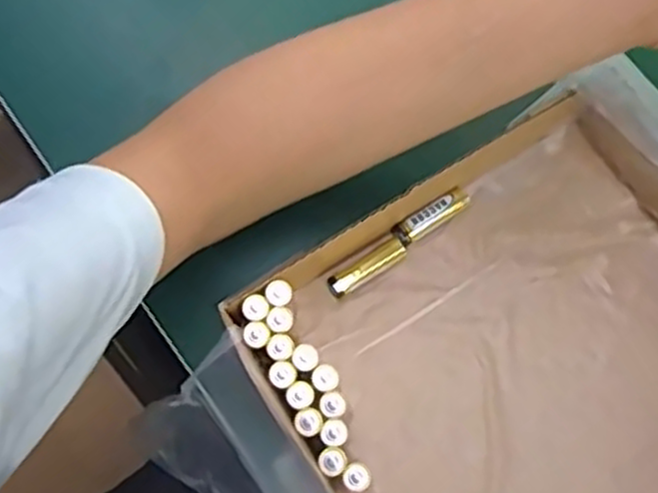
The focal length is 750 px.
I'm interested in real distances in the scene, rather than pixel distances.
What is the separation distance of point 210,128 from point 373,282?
0.442ft

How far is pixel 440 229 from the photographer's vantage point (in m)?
0.45

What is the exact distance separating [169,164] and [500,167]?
204 millimetres

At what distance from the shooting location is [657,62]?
0.48 metres

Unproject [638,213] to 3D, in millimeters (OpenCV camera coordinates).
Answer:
(188, -20, 449)

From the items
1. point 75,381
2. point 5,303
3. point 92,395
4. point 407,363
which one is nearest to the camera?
point 5,303

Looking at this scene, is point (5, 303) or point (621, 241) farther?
point (621, 241)

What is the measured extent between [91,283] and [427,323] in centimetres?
19.5

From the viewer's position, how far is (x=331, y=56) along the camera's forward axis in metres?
0.36

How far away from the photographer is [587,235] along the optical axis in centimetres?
44.7

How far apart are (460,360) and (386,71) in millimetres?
171

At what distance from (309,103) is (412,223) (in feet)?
0.36

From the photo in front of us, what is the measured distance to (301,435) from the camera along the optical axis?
37.7 cm

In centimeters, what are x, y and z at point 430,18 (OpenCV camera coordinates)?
(4.8, -10.7, 35.4)

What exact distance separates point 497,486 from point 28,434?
245 millimetres

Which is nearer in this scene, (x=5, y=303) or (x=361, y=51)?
(x=5, y=303)

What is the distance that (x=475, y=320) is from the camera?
0.43 meters

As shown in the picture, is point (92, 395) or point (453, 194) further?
point (92, 395)

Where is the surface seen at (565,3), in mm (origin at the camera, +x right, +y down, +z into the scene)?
(108, -110, 340)

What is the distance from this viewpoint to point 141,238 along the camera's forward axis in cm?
34.5

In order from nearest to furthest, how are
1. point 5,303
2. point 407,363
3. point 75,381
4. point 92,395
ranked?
1. point 5,303
2. point 75,381
3. point 407,363
4. point 92,395

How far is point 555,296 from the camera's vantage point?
44.0 cm

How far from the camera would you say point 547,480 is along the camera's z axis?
0.42 m
